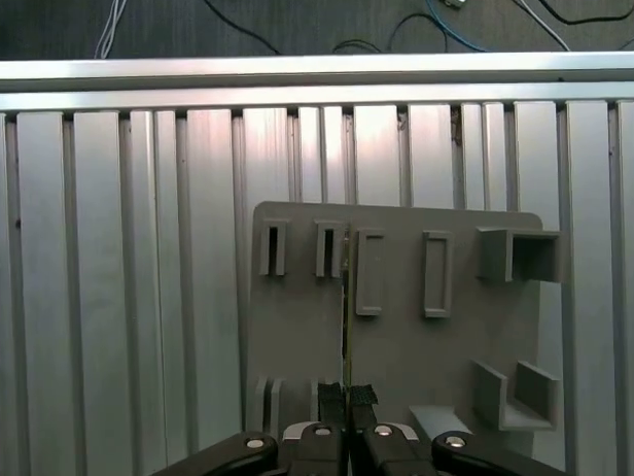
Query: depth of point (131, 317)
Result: 28.8 cm
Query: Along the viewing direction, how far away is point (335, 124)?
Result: 29.5 cm
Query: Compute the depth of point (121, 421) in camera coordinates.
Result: 28.5 cm
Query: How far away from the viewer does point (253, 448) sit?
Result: 9.7 cm
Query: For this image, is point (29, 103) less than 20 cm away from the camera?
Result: nope
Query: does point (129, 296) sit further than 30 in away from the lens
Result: nope
